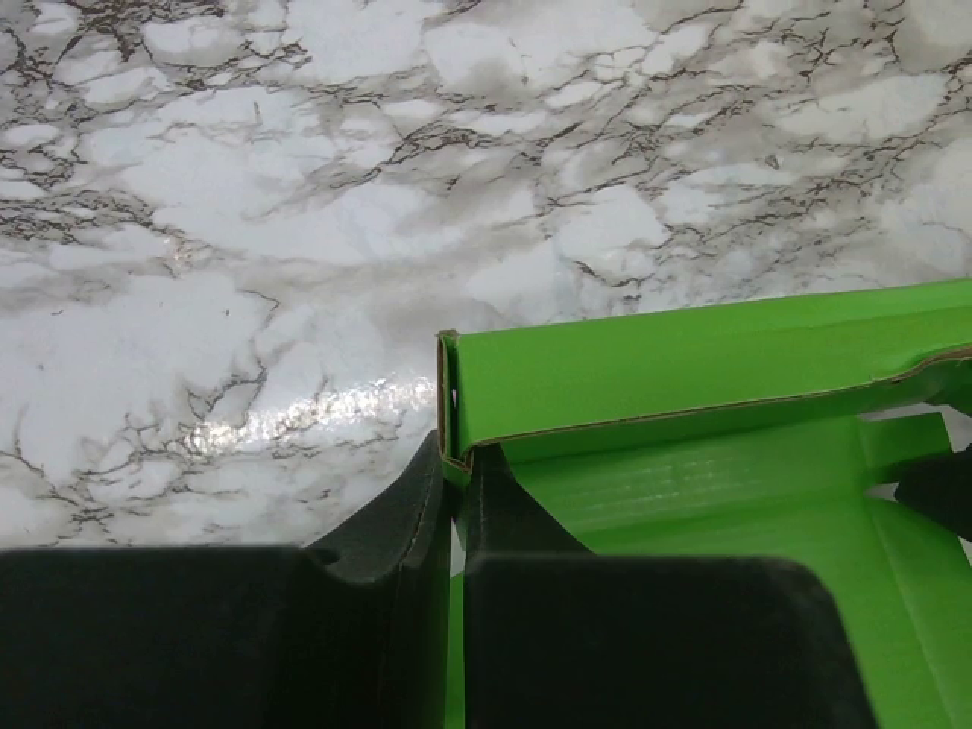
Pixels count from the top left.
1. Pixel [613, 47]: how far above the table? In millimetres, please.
0 millimetres.
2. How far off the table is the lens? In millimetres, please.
227 millimetres.
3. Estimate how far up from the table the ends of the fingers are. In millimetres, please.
77 millimetres.
